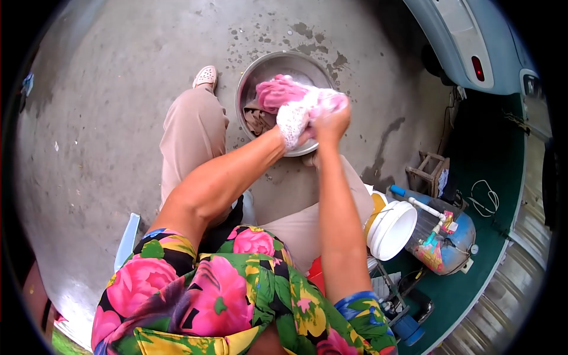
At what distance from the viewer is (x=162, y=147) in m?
0.245

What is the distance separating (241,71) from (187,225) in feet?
1.965

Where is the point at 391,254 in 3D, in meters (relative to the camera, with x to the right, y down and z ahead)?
(0.556, 0.343, 0.736)

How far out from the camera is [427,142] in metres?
1.141

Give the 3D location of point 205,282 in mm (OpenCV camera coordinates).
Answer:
(-79, 105, 164)

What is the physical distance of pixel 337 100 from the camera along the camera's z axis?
0.958 feet

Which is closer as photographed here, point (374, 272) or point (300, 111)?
point (300, 111)

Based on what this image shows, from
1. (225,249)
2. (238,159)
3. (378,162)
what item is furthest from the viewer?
(378,162)

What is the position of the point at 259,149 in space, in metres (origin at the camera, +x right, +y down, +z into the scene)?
(-0.032, -0.057, 0.292)

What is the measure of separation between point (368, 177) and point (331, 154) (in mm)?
793

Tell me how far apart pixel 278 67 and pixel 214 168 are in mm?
565

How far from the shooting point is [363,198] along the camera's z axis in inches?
17.39

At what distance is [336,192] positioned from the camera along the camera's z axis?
1.014ft

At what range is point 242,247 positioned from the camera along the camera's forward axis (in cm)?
32.4

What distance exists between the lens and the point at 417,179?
1.130 m

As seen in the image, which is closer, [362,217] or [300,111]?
[300,111]

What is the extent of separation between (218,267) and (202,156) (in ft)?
0.539

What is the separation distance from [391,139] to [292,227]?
36.20 inches

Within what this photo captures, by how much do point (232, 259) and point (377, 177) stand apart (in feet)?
3.388

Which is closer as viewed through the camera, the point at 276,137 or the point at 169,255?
the point at 169,255

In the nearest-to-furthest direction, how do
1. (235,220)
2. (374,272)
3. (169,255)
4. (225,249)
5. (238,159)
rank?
1. (169,255)
2. (238,159)
3. (225,249)
4. (235,220)
5. (374,272)

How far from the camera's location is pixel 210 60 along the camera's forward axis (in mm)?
517

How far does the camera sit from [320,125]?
308 mm
